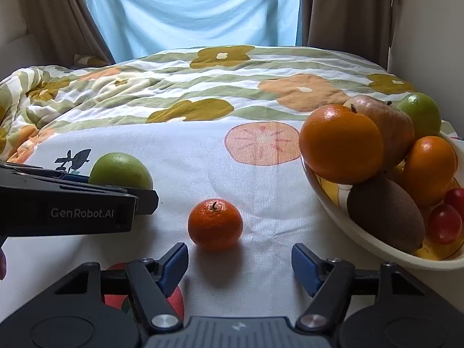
If this picture were rotated 180 degrees, would the kiwi end up to the right or left of the small mandarin located at x=215, y=225?
(A) left (B) right
A
From the camera's view, can you rule out the apple being to the right of the kiwi?
(A) no (B) yes
B
If the apple and the small mandarin located at x=215, y=225 were accidentally swapped, on which side of the apple would the small mandarin located at x=215, y=225 then be, left or right?
(A) right (B) left
B
If a banner gradually covered the image from the bottom up, which of the small mandarin located at x=215, y=225 or the apple would be hidden first?
(A) the apple (B) the small mandarin
B
